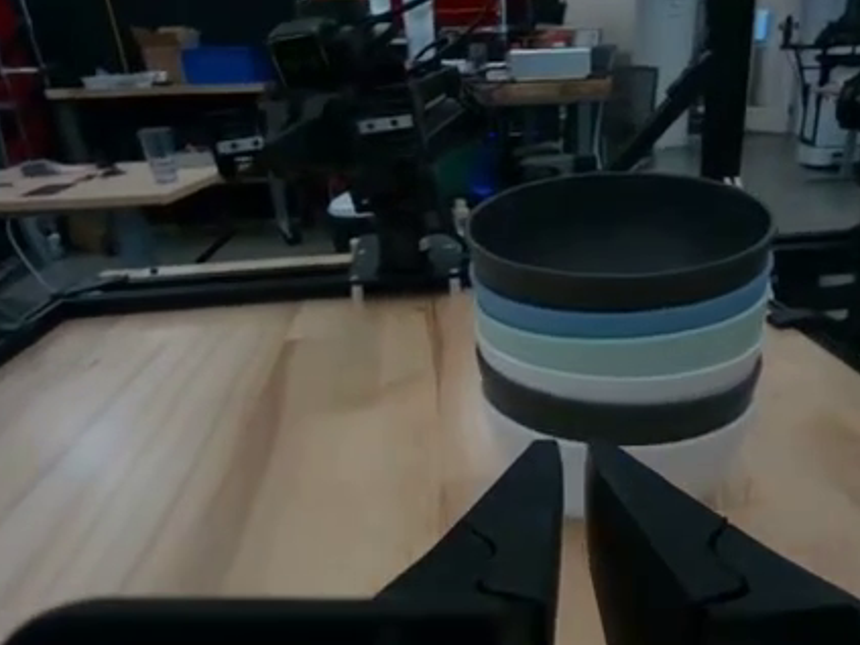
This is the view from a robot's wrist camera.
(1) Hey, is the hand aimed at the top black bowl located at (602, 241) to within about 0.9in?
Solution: No
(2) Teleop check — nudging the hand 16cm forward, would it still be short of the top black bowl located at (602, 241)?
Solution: Yes
